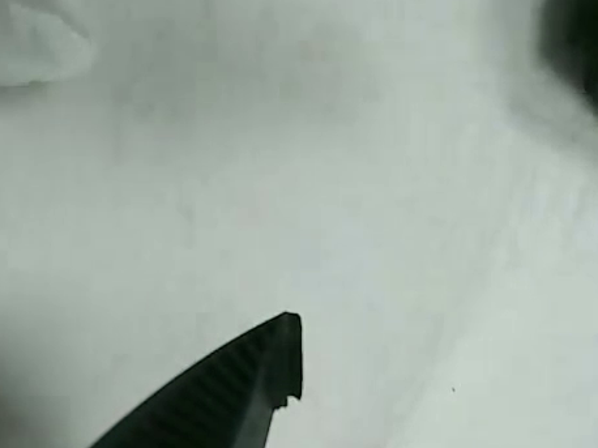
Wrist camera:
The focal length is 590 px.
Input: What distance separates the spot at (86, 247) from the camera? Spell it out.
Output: Eight inches
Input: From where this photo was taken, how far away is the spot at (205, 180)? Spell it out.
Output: Eight inches
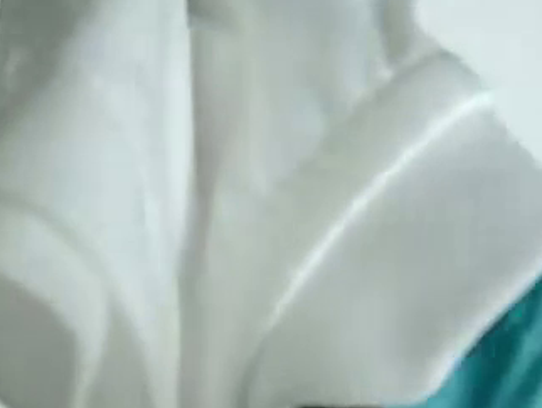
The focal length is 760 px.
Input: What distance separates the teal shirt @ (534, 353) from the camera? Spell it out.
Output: Twelve inches
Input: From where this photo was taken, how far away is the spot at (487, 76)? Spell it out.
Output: Thirteen inches
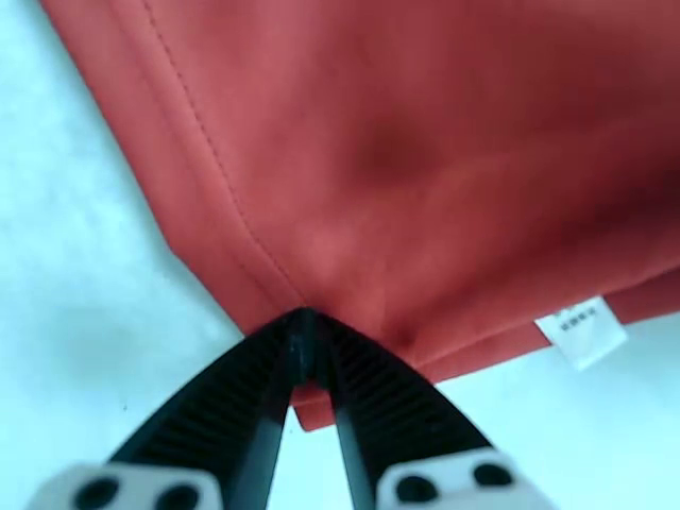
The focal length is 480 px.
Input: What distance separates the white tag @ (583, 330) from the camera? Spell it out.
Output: Five inches
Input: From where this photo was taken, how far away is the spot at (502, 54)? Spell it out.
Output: Four inches
